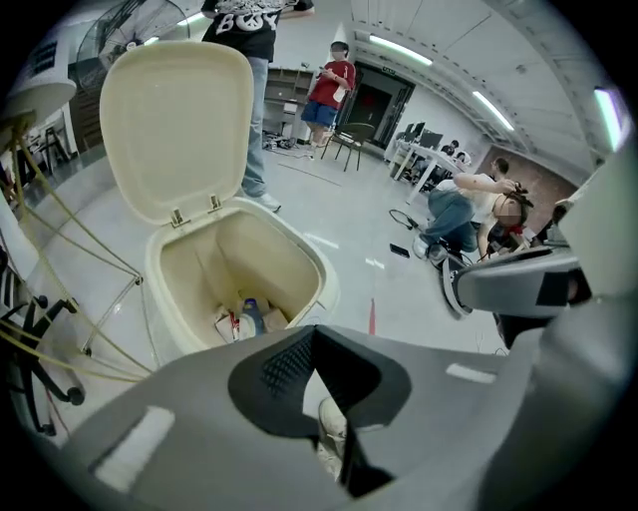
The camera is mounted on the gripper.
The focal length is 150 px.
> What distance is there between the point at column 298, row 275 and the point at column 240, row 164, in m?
Roughly 0.221 metres.
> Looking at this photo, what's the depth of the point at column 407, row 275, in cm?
That's 85.7 centimetres.
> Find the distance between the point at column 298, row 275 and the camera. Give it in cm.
25.6 centimetres or so.
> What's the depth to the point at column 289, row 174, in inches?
Depth: 53.4 inches.
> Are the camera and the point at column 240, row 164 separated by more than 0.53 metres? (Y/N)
N
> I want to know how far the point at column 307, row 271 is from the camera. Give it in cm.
Roughly 23.5 centimetres from the viewpoint.
